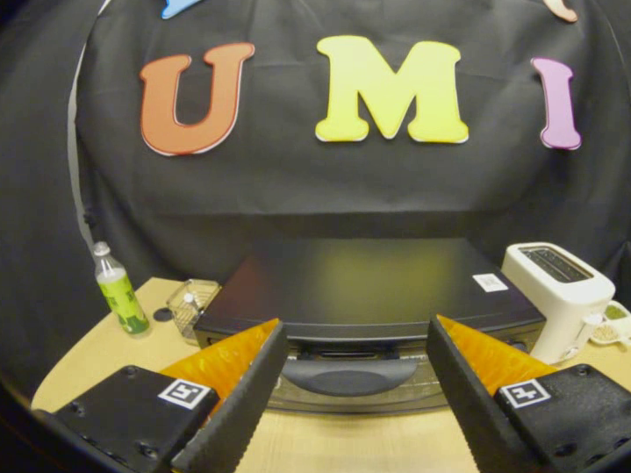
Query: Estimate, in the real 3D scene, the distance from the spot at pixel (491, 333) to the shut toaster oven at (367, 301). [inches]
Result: ~4.7 inches
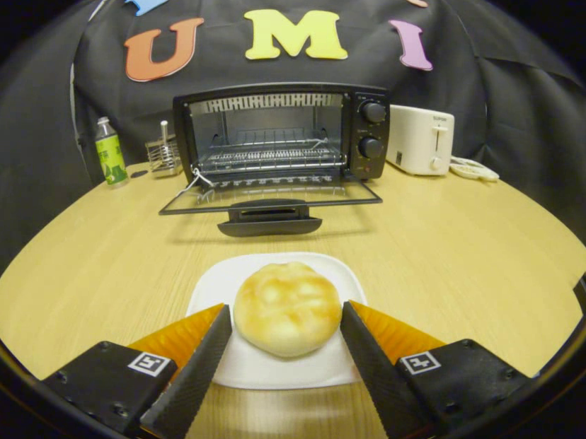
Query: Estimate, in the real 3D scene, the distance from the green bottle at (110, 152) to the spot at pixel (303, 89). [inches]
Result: ~18.2 inches
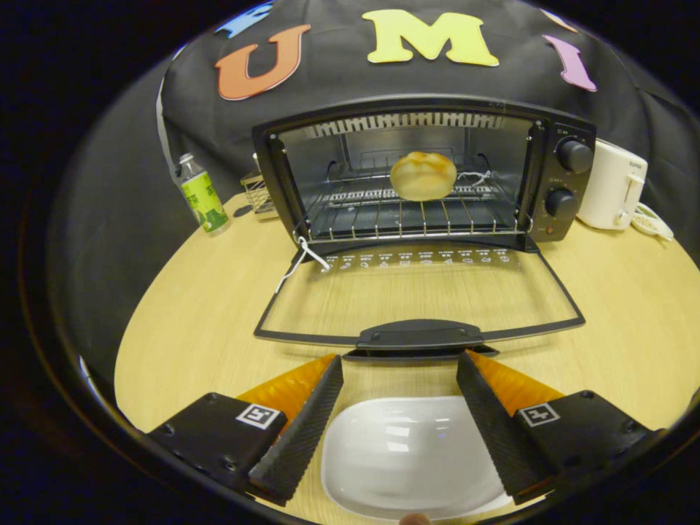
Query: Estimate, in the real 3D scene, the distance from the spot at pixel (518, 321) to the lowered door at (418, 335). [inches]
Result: ~4.4 inches
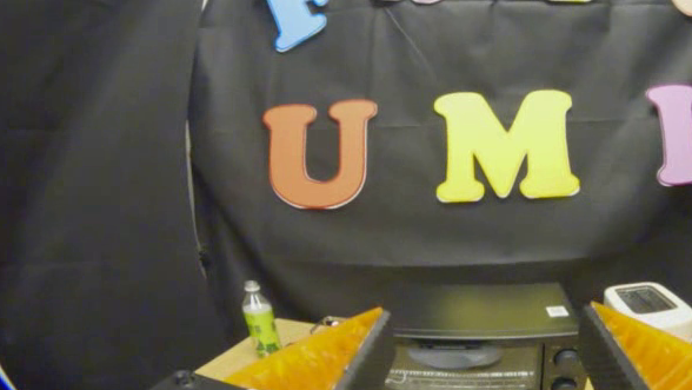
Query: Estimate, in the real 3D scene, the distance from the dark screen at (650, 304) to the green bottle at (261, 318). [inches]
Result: ~28.3 inches
